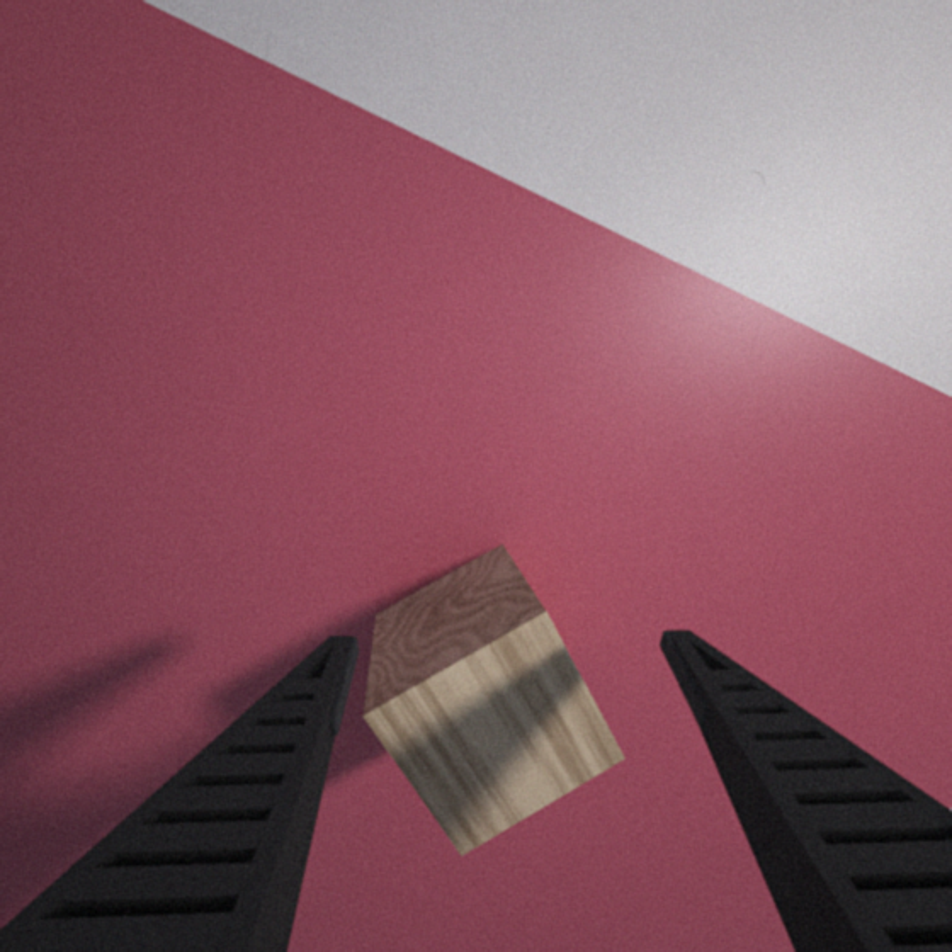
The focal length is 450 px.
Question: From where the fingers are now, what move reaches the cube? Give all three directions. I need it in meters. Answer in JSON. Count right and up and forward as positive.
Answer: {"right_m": -0.006, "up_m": -0.020, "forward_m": 0.000}

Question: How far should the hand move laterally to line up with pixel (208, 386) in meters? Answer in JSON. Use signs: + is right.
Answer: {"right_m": -0.085}

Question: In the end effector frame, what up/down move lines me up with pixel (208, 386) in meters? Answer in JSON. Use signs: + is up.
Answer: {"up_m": 0.040}

